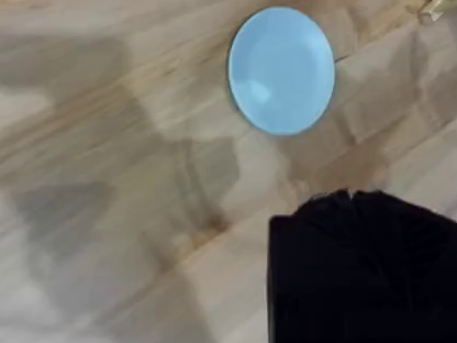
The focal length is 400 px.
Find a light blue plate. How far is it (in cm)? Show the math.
Position in the image: (280, 57)
Edges: (281, 8), (281, 134)
Span in the image = 134 - 8 = 126 px
Actual span ≈ 11.5 cm
Depth = focal length * actual span / span in the image = 400 * 11.5 / 126 = 36.5 cm
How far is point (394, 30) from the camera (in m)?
0.445
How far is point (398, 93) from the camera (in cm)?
45.6
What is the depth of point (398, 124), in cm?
46.1
